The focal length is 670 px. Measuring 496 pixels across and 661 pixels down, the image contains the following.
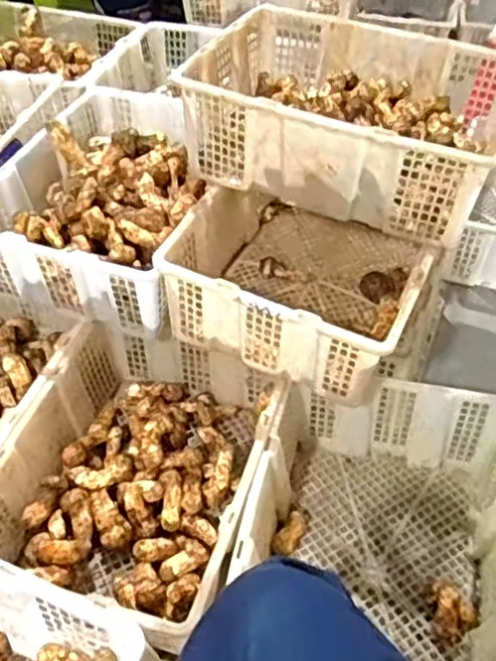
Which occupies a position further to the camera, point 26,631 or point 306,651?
point 26,631

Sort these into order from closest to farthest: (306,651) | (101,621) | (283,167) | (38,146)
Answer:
(306,651) < (101,621) < (283,167) < (38,146)

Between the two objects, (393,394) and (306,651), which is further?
(393,394)

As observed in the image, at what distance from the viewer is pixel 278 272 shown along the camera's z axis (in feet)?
3.637

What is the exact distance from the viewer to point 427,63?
110.3cm

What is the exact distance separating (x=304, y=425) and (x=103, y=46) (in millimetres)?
1025

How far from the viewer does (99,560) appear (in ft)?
3.160

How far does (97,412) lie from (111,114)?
0.576m

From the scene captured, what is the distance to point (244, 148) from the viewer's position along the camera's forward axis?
3.257 feet

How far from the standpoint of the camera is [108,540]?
0.962 m

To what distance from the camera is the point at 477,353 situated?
1.251 metres

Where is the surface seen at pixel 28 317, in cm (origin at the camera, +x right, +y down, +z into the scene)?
(-42.0, -2.5, 127.6)

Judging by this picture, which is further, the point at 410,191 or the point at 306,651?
the point at 410,191

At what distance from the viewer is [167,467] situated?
1024 millimetres

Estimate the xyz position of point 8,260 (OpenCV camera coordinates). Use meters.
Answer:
(-0.369, -0.108, 1.031)

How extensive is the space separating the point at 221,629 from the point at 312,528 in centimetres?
53.2

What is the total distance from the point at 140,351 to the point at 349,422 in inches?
14.85

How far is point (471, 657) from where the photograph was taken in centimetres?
87.0

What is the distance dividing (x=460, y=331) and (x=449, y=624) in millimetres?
574

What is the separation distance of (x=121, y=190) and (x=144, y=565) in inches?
24.15

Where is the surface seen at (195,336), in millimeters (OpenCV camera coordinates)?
(-80, 10, 1006)

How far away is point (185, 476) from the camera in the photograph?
1.029 metres

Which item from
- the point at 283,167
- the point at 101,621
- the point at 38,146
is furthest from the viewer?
the point at 38,146
